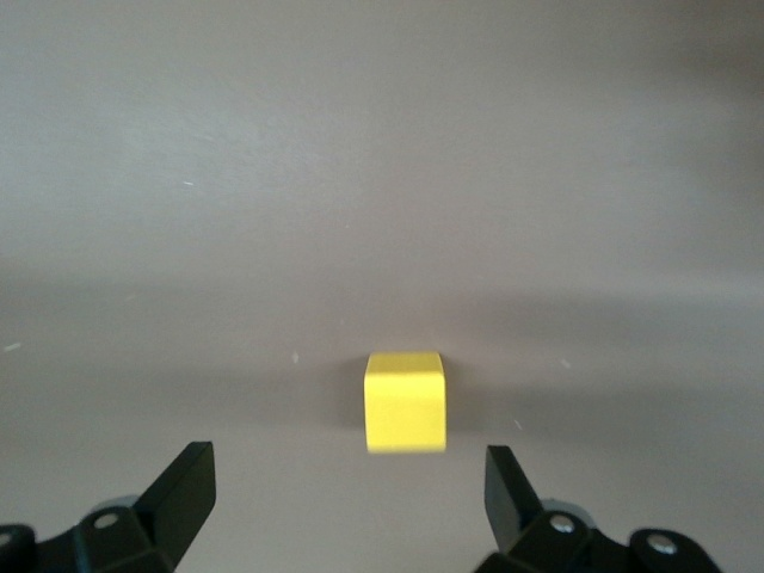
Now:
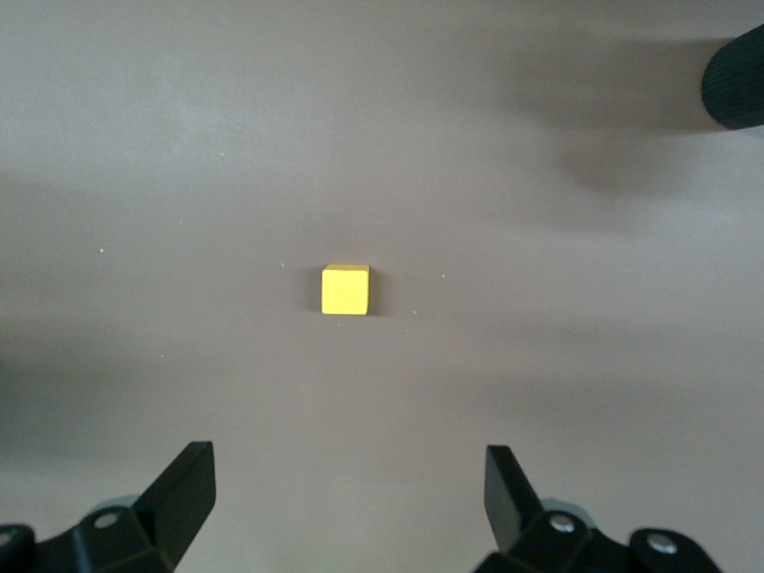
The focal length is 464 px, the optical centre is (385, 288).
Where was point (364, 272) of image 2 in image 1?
[437, 377]
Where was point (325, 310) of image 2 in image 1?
[372, 441]
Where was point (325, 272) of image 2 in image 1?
[369, 379]
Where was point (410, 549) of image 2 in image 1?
out of view
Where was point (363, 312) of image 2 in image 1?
[439, 441]
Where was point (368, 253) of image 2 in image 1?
[436, 332]
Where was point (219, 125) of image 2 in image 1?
[179, 140]
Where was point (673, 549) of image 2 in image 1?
on the gripper
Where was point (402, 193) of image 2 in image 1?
[490, 230]
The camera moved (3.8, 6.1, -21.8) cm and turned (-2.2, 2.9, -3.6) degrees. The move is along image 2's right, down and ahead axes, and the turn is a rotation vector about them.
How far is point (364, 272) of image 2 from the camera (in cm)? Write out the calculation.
In image 1: (437, 377)
Lens distortion: small
With the camera's turn undone = (437, 377) rotated by (2.2, -2.9, 3.6) degrees = (408, 361)
Shift in y = 361 − 272 = 89 px
Pixels from centre = 361 − 288 = 73 px
Depth = (focal length × move down − pixels from centre × move ahead) ÷ shift = (464 × 6.1 − 73 × (-21.8)) ÷ 89 = (2830.4 − (-1591.4)) ÷ 89 = 4421.8 ÷ 89 = 49.7 cm
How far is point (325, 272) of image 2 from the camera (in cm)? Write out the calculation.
In image 1: (369, 379)
Lens distortion: small
With the camera's turn undone = (369, 379) rotated by (2.2, -2.9, 3.6) degrees = (341, 359)
Shift in y = 359 − 272 = 87 px
Pixels from centre = 359 − 288 = 71 px
Depth = (focal length × move down − pixels from centre × move ahead) ÷ shift = (464 × 6.1 − 71 × (-21.8)) ÷ 87 = (2830.4 − (-1547.8)) ÷ 87 = 4378.2 ÷ 87 = 50.3 cm
